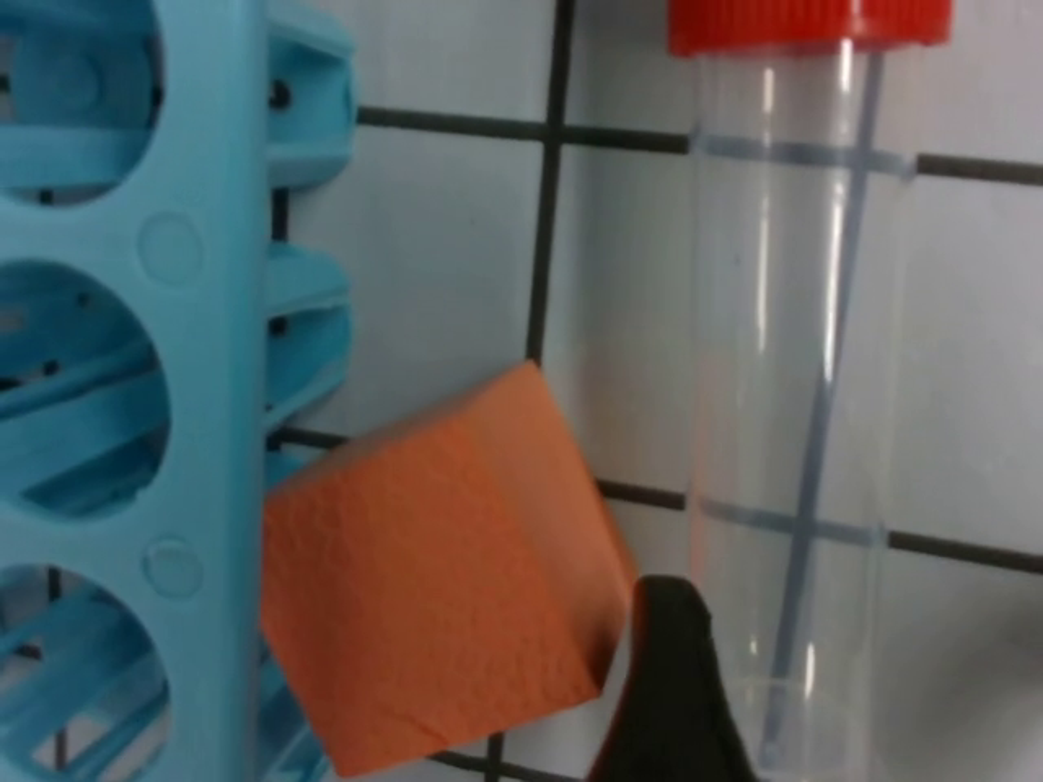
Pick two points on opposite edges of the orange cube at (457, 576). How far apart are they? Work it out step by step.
True size ≈ 4.5 cm
Edges: (279, 659), (606, 508)
Size in pixels = √((606 - 279)² + (659 - 508)²) = 360 px
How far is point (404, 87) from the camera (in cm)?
13.1
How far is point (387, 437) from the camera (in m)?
0.118
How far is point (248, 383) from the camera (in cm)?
9.3
